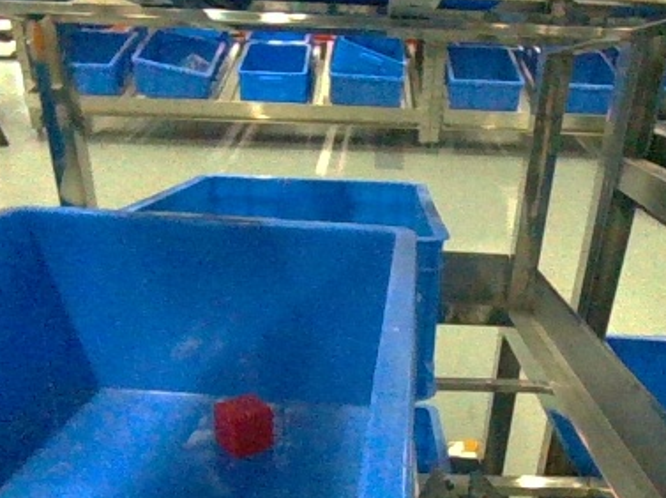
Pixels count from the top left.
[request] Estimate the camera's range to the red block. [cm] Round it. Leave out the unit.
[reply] 57
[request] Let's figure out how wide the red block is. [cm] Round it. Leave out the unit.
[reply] 4
